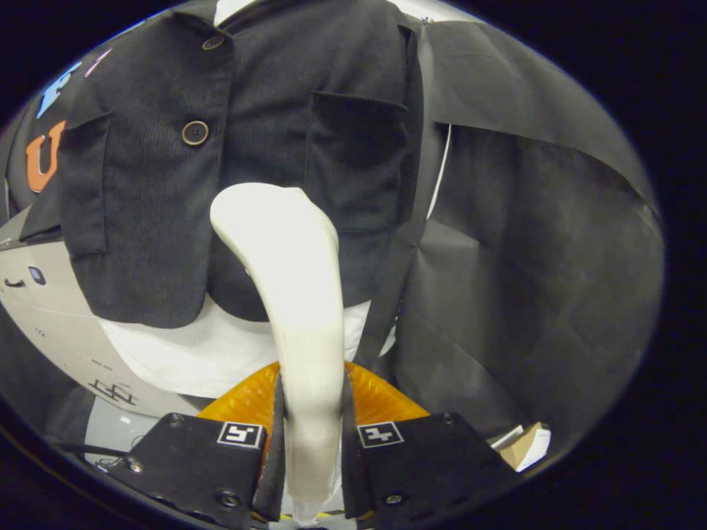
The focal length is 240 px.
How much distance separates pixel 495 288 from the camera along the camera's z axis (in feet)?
1.922

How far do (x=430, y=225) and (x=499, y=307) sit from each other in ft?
1.279

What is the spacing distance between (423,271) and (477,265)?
0.237m

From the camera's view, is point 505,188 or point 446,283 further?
point 446,283

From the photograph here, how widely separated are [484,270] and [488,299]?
9.8 cm

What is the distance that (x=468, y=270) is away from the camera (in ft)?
2.210

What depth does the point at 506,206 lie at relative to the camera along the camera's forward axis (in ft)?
1.665

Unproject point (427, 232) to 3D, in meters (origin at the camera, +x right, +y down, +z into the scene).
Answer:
(0.264, -0.131, 0.803)

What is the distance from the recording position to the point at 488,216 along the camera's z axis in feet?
1.885

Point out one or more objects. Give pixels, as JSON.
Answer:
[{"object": "dark buttoned jacket", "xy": [251, 133]}, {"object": "white shirt hem", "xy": [192, 353]}, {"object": "cream-white garment steamer", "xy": [292, 294]}]

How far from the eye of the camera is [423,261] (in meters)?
0.841

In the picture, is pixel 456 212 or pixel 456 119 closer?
pixel 456 119

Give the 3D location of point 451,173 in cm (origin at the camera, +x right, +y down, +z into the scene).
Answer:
(32.2, -32.7, 65.1)

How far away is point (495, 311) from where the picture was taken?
586mm

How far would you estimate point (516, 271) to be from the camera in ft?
1.673

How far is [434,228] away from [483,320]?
38.1 cm

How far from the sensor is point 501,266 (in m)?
0.560
